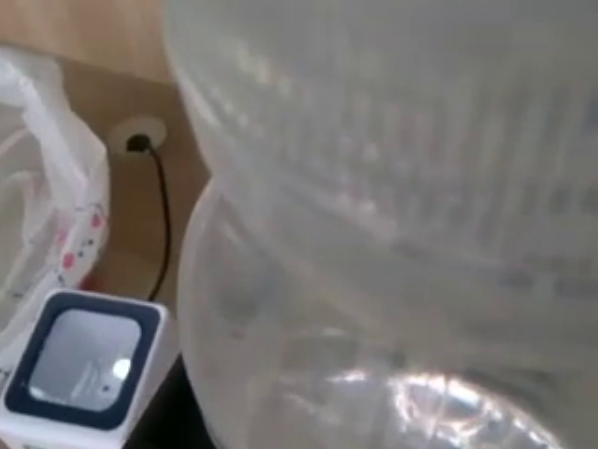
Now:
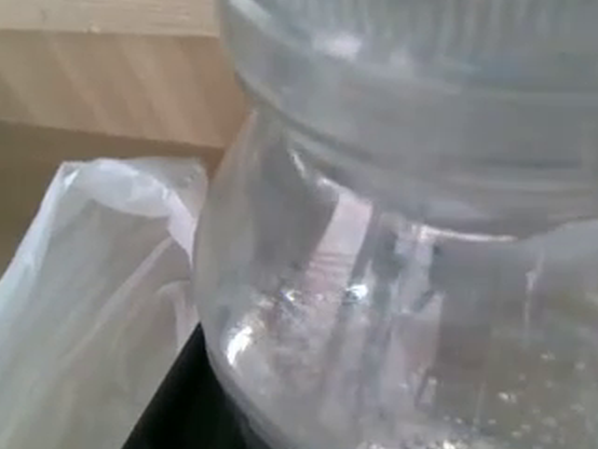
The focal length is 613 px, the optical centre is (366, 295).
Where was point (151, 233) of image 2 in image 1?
[7, 121]
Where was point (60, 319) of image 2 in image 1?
out of view
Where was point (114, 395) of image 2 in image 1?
out of view
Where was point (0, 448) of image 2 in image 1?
out of view
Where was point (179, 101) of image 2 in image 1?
[46, 11]
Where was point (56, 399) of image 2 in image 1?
out of view
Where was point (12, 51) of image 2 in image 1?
out of view
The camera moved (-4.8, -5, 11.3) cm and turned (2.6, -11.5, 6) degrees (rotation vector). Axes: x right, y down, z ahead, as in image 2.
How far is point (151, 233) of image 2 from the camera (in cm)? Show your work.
In image 1: (7, 121)
Lens distortion: small
With the camera's turn undone = (7, 121) rotated by (-2.6, 11.5, -6) degrees = (146, 193)
Parallax in y = 193 - 233 = -40 px
Pixels from centre = 193 - 295 = -102 px
Depth = (focal length * move down - pixels from centre * move ahead) / parallax = (613 * (-5) - (-102) * 11.3) / (-40) = (-3065 - (-1152.6)) / (-40) = -1912.4 / (-40) = 47.8 cm
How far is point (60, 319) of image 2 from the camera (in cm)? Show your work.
In image 1: out of view, so can't triangulate
Depth ~ 44.1 cm
